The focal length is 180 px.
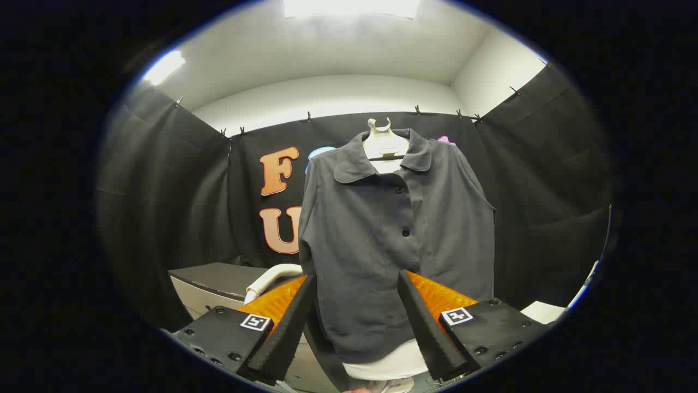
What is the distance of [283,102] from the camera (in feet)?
4.479

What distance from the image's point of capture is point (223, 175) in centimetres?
109.5

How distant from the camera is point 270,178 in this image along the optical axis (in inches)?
45.49

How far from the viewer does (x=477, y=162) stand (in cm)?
104.6

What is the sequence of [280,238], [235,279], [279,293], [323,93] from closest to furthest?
1. [279,293]
2. [235,279]
3. [280,238]
4. [323,93]

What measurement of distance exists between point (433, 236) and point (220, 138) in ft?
5.176

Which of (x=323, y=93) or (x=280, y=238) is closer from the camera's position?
(x=280, y=238)

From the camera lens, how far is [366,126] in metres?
1.188

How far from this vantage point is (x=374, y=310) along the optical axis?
1.008ft

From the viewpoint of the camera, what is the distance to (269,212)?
1112mm

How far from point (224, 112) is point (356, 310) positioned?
2368 mm

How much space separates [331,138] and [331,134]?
45 millimetres

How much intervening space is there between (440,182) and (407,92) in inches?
63.94

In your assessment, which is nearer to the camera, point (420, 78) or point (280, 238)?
point (280, 238)

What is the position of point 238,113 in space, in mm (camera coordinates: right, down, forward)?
(-1223, -1098, 1367)

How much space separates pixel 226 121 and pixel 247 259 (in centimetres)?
162.0

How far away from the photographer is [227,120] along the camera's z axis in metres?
1.353

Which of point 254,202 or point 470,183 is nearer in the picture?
point 470,183

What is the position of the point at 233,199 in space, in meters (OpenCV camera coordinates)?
(-0.888, -0.037, 1.119)

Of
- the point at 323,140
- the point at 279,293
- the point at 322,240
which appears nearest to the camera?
the point at 279,293

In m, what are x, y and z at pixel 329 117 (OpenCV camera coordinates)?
(-0.180, -0.765, 1.227)

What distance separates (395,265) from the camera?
0.339m

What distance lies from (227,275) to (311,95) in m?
1.740
